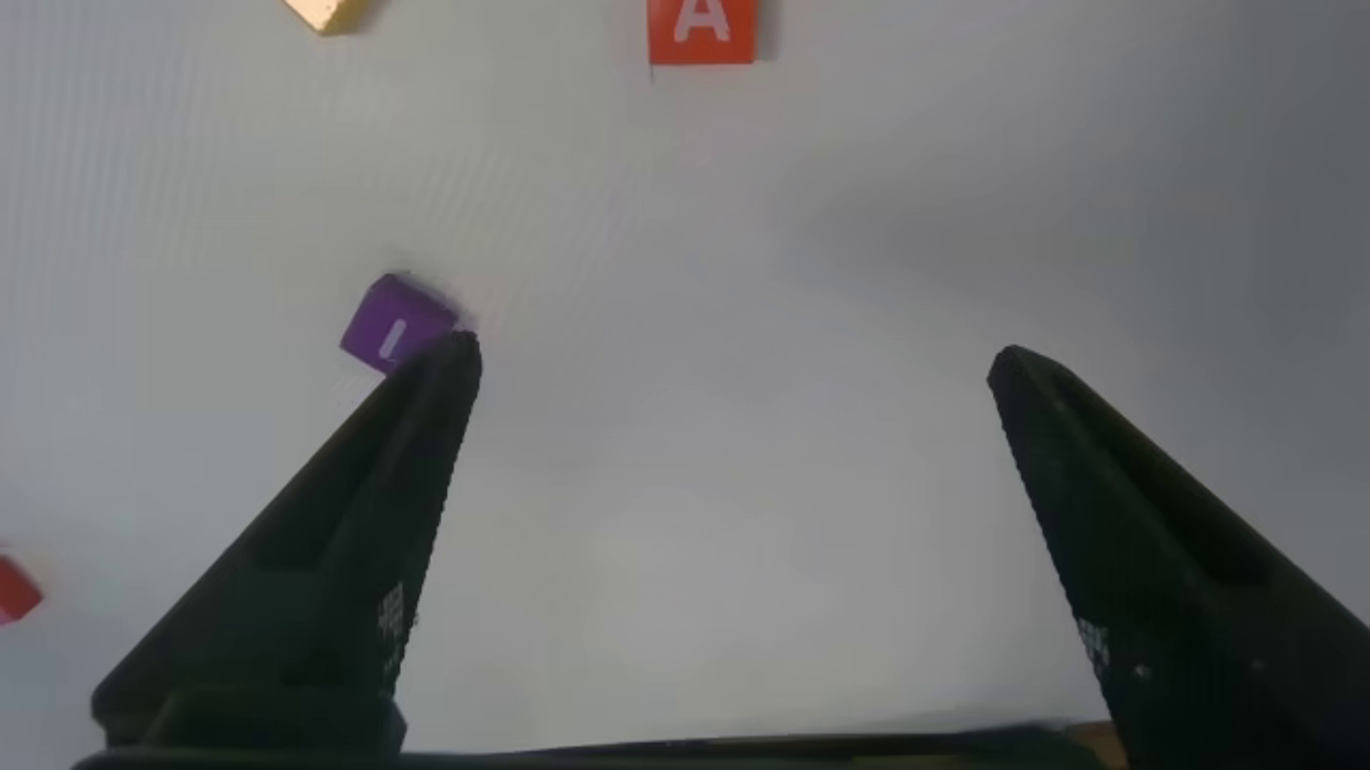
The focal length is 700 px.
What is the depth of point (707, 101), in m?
0.22
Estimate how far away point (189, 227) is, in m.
0.24
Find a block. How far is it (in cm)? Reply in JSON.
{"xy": [401, 317], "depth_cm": 24.0}
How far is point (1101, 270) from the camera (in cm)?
23.6
